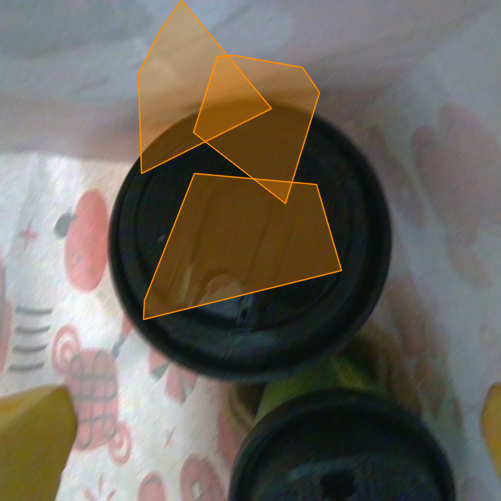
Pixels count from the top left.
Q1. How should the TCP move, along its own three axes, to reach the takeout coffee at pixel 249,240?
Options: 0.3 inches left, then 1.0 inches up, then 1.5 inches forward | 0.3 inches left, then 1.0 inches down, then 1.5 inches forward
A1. 0.3 inches left, then 1.0 inches up, then 1.5 inches forward

